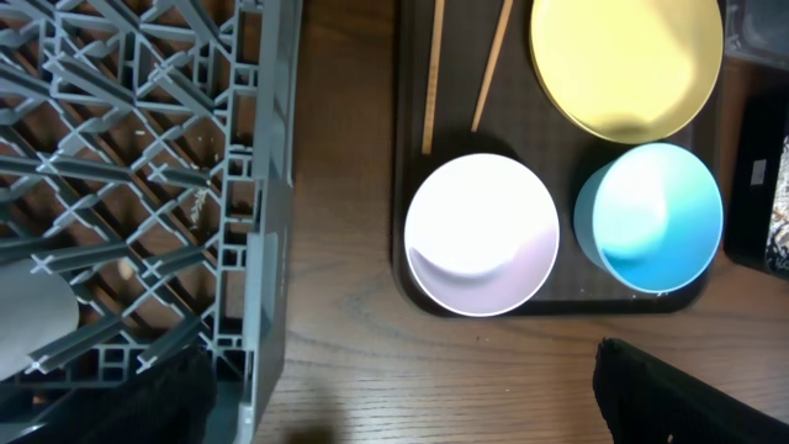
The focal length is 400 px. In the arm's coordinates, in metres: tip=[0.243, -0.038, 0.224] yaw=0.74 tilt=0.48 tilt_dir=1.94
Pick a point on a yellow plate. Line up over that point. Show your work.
Yellow plate: at (629, 53)
Where the gripper would land: (342, 262)
Offset right in the image ~ 0.254 m
Offset up in the image ~ 0.186 m
Image right, in the arm's axes = (cos(yaw), sin(yaw)) = (cos(0.74), sin(0.74)) = (0.738, 0.674)
Image up, in the arm's axes = (-sin(yaw), cos(yaw)) = (-0.674, 0.738)
Move = offset right * image right + offset up * image up = 0.254 * (0.738, 0.674) + 0.186 * (-0.674, 0.738) = (0.062, 0.308) m
New position = tip + move = (0.243, -0.038) + (0.062, 0.308) = (0.305, 0.270) m
Length of the move = sqrt(0.062**2 + 0.308**2) = 0.314 m
Lined up before the move (within 0.02 m)? 0.314 >= 0.02, so no
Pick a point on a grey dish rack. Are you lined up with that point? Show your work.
Grey dish rack: at (44, 42)
Where the gripper would land: (342, 262)
Offset right in the image ~ -0.202 m
Offset up in the image ~ 0.154 m
Image right, in the arm's axes = (cos(yaw), sin(yaw)) = (cos(0.74), sin(0.74)) = (0.738, 0.674)
Image up, in the arm's axes = (-sin(yaw), cos(yaw)) = (-0.674, 0.738)
Move = offset right * image right + offset up * image up = -0.202 * (0.738, 0.674) + 0.154 * (-0.674, 0.738) = (-0.253, -0.022) m
New position = tip + move = (0.243, -0.038) + (-0.253, -0.022) = (-0.010, -0.060) m
Length of the move = sqrt((-0.253)**2 + (-0.022)**2) = 0.254 m
Lined up (within 0.02 m)? 0.254 >= 0.02, so no
